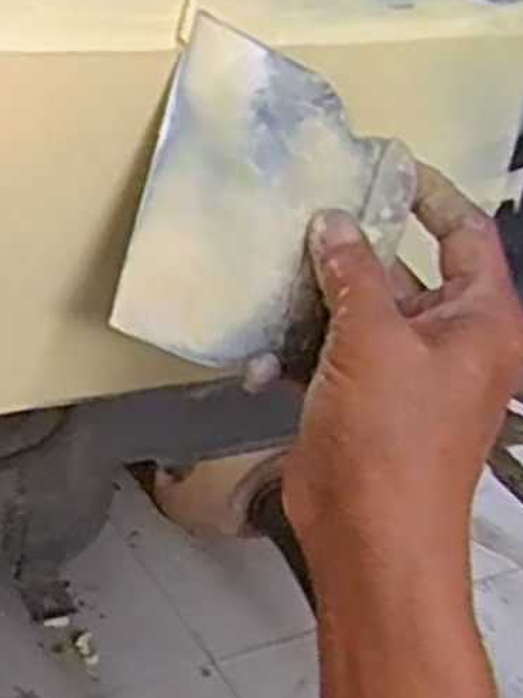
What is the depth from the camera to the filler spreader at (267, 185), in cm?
34.3
